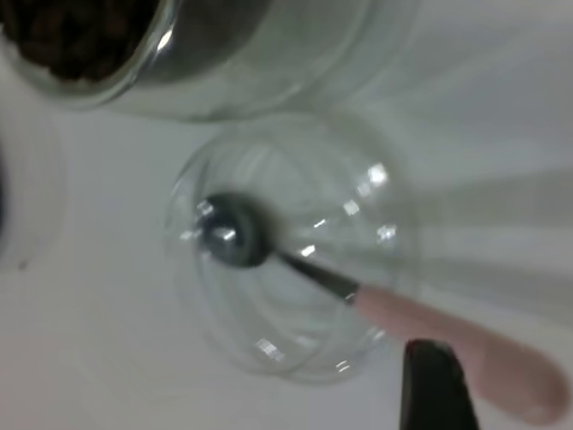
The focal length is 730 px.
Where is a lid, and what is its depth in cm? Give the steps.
Pixel: (334, 197)
Opposite edges: (266, 117), (319, 381)
Span in the image = √((319 - 266)² + (381 - 117)²) = 269 px
Physical span ≈ 8.8 cm
Depth = focal length · physical span / span in the image = 730 · 8.8 / 269 = 23.9 cm
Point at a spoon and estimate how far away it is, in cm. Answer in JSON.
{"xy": [507, 372], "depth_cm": 14.0}
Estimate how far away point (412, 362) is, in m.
0.11
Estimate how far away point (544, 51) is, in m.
0.18
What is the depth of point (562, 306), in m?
0.18
